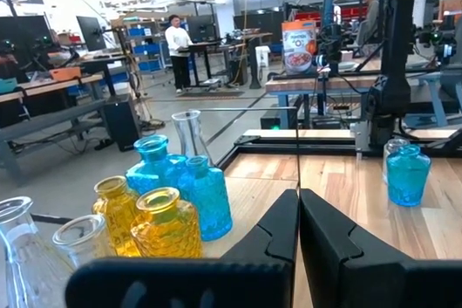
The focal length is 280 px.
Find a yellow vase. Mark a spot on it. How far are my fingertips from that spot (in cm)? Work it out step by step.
Where the fingertips would meet: at (300, 203), depth ≈ 11.0 cm
Yellow vase: at (165, 229), depth ≈ 29.7 cm
Forward = object depth - fingertip depth = 29.7 - 11.0 = 18.7 cm
Right of the fingertips ≈ -12.5 cm
Down from the fingertips ≈ 6.0 cm
Total distance = √(forward² + right² + down²) = √(18.7² + (-12.5)² + 6.0²) = 23.3 cm
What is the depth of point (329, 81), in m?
1.696
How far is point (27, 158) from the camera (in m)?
3.304
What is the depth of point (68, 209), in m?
2.205
